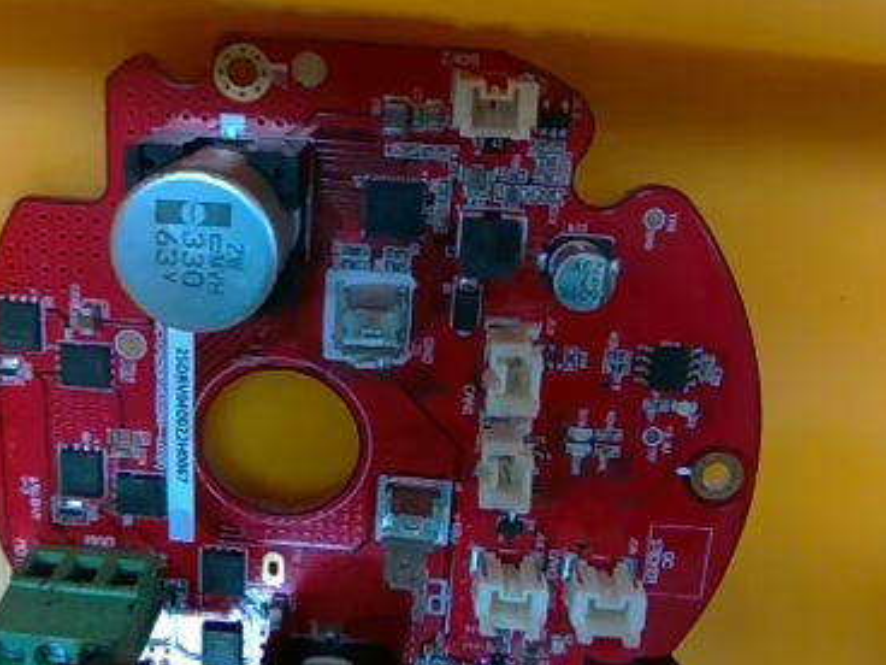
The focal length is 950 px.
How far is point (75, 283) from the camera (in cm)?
10.5
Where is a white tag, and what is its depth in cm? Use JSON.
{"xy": [179, 348], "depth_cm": 10.6}
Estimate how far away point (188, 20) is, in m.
0.103
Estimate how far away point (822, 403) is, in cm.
12.3
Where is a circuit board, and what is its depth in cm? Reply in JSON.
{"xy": [542, 427], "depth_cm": 10.6}
